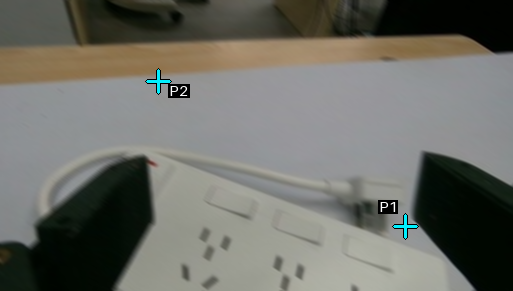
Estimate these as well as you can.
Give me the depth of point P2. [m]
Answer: I'd estimate 0.303 meters.
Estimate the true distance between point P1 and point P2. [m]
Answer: 0.254 meters
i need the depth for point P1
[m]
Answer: Depth: 0.236 meters.
